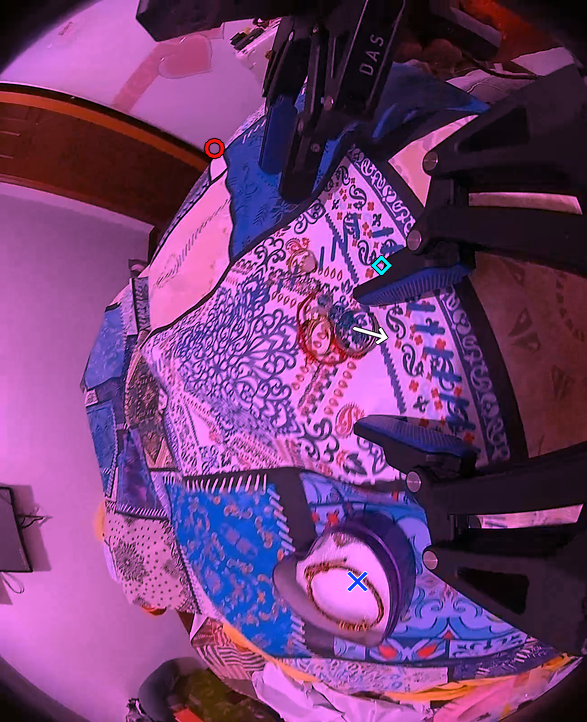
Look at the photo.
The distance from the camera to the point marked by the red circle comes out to 95 cm.
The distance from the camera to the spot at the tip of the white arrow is 12 cm.
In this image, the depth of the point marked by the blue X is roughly 13 cm.
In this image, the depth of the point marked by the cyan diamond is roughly 12 cm.
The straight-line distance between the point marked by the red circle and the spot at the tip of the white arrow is 132 cm.
